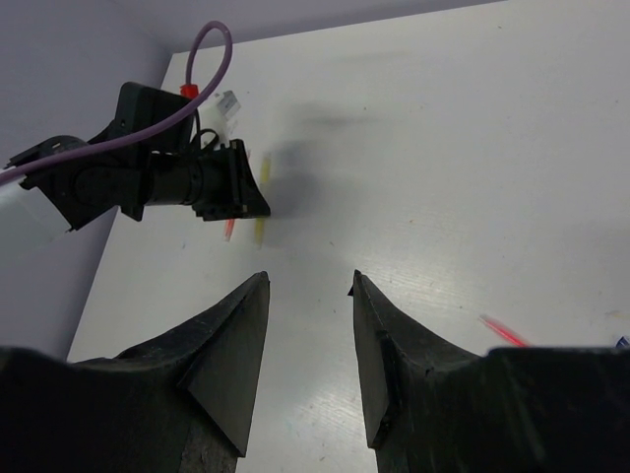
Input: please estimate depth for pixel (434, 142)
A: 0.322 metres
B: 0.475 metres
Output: B: 0.475 metres
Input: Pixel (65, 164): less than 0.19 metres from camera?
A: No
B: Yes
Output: A: No
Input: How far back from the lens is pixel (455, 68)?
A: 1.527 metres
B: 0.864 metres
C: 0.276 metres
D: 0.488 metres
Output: D: 0.488 metres
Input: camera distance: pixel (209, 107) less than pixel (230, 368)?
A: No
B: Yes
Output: A: No
